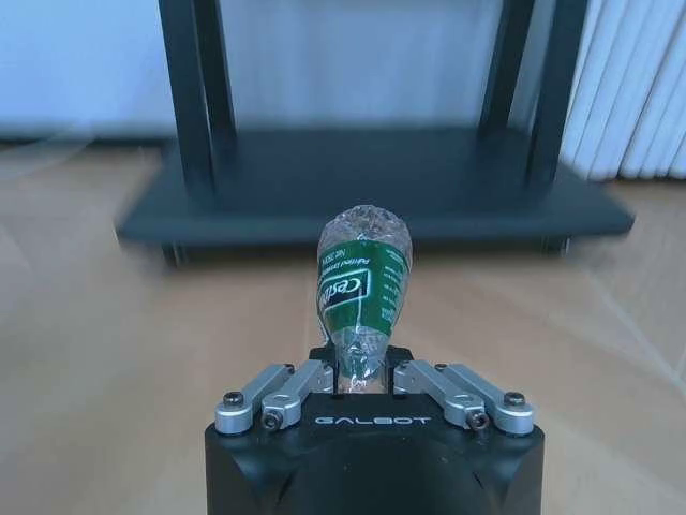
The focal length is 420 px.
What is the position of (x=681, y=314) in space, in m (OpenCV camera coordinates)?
(0.445, 0.068, 0.539)

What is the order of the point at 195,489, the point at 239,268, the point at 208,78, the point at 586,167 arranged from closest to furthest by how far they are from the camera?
the point at 195,489
the point at 239,268
the point at 208,78
the point at 586,167

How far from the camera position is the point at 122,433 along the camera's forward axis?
1.298 feet

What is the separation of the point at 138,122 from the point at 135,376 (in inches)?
26.57

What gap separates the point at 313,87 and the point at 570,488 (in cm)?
80.9

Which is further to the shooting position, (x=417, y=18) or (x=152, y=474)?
(x=417, y=18)

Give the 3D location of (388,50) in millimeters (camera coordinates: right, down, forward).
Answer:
(103, -427, 843)

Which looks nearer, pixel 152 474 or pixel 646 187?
pixel 152 474

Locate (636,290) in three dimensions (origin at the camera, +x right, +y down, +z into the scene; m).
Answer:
(0.415, 0.039, 0.579)

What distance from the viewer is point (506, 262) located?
626 mm

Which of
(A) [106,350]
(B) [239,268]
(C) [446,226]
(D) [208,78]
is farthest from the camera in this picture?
(D) [208,78]

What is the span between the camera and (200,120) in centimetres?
58.9

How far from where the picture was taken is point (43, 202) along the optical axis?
77.5 centimetres

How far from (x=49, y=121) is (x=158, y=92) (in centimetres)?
26.1

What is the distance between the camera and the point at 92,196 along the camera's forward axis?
79.4cm

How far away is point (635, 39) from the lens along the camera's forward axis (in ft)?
2.275

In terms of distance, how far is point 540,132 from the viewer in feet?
2.032

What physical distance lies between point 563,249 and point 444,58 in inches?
18.46

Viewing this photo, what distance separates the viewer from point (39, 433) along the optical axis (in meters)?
0.395

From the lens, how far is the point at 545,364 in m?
0.468

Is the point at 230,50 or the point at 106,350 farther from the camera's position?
the point at 230,50

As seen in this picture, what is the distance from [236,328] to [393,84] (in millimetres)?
634

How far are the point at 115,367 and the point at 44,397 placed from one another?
0.069 meters
